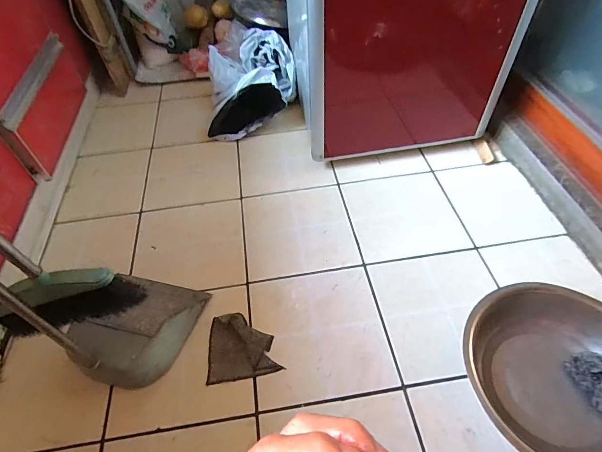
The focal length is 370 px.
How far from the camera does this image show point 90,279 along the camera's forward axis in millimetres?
562

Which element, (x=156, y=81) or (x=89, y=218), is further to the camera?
(x=156, y=81)

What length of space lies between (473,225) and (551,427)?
0.493m

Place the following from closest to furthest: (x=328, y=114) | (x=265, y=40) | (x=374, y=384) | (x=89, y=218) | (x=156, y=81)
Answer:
(x=374, y=384) < (x=89, y=218) < (x=328, y=114) < (x=265, y=40) < (x=156, y=81)

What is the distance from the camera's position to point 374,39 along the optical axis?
5.051 ft

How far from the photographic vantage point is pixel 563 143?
3.347 feet

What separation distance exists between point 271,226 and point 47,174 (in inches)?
24.48

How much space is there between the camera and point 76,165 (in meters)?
1.198

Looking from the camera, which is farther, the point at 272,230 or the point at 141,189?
the point at 141,189

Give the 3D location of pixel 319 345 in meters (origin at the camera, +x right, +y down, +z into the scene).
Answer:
(0.040, 0.264, 0.804)

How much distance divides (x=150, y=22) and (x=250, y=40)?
400 millimetres

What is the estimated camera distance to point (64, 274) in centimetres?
56.8

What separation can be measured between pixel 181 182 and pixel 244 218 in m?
0.267

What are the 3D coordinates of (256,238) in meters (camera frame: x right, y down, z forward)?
(-0.122, 0.034, 1.004)

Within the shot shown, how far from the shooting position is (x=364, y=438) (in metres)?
0.189

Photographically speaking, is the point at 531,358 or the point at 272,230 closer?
the point at 531,358

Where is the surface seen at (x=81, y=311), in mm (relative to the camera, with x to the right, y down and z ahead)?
(-383, 150, 633)

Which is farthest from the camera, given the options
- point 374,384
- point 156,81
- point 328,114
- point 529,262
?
point 156,81

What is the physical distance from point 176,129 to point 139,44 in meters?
0.467

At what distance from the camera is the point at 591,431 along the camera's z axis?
0.715m

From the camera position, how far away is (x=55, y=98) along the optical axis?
1.003m

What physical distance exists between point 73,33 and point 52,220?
2.280ft

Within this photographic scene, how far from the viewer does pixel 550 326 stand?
77.0 cm
